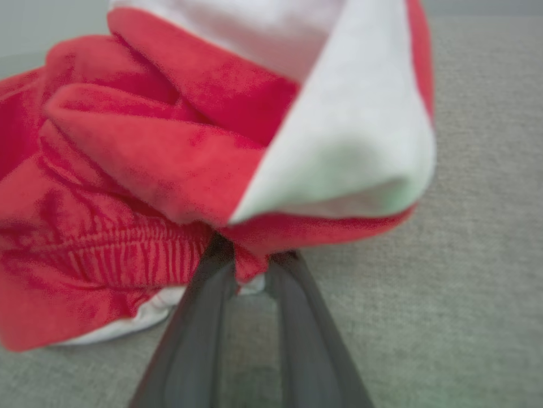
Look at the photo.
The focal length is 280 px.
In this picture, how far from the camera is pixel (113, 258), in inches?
3.3

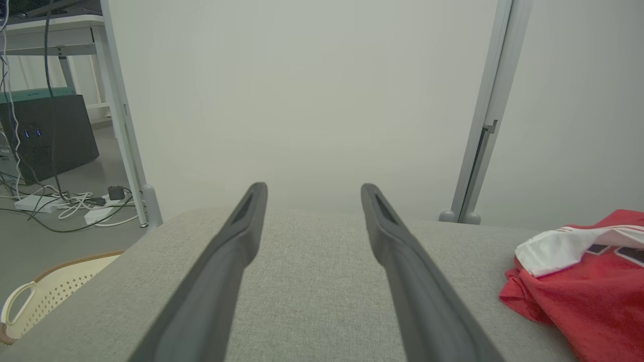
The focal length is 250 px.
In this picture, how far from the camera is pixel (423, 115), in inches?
24.1

